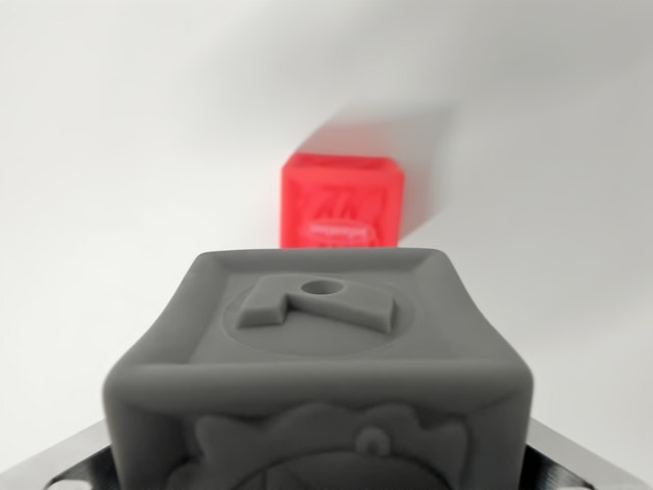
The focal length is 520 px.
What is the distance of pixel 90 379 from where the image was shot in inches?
12.41

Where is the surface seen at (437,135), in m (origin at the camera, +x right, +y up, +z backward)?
(0.054, 0.058, -0.270)

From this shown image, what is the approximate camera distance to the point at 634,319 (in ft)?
0.98

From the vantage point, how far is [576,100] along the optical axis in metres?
0.26

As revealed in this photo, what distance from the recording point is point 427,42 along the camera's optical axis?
0.843ft

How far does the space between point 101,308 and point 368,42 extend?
210mm

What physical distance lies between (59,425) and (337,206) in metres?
0.23

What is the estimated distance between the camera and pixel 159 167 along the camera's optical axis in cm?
27.7

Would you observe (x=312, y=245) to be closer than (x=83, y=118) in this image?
Yes

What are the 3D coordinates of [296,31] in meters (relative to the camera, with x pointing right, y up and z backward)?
(-0.019, 0.106, -0.256)

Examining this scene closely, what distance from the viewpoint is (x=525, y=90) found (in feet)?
0.86

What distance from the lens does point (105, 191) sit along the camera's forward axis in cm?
28.1

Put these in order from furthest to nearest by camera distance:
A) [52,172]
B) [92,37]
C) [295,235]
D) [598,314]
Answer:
[598,314], [52,172], [92,37], [295,235]

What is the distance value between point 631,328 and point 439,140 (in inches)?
6.25

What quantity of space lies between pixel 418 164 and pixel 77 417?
0.845 feet

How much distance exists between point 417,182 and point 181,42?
0.458 ft

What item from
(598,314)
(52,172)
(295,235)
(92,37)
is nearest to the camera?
(295,235)

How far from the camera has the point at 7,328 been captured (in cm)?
30.6

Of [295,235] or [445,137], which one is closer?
[295,235]

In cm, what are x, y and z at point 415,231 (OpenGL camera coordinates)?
(4.5, 0.9, -28.6)

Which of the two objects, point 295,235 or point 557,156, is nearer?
point 295,235

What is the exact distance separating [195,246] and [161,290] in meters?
0.03

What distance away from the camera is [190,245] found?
0.951 feet
